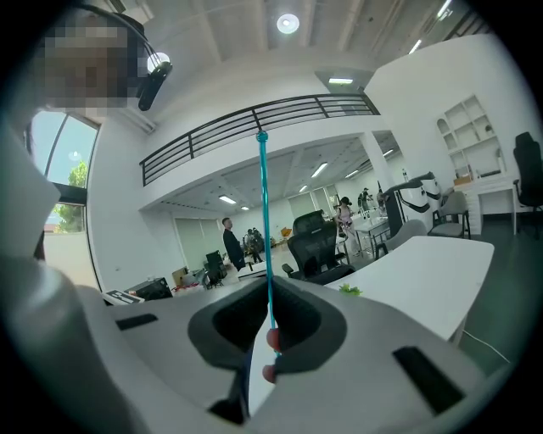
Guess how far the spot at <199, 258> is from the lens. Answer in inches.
158 in
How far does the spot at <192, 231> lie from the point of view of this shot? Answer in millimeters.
4094 mm
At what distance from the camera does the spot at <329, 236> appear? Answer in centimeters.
110 cm
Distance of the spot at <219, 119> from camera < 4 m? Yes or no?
yes
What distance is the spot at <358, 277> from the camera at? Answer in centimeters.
59 cm
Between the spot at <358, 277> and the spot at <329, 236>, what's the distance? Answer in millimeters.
539 mm
